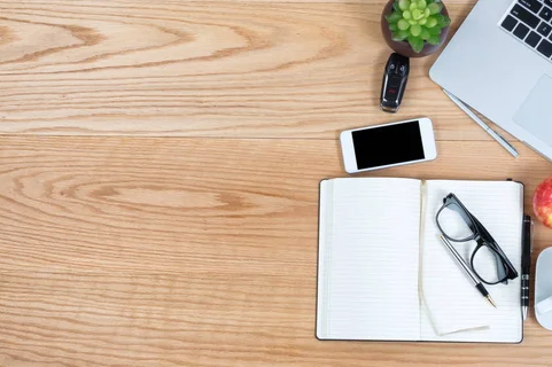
length the lined notebook page near (368,259) please
Reply in plain English. Estimated 0.2 m.
Give your best guess for how wide the open notebook is. Reply in plain English. About 0.3 m, judging by the image.
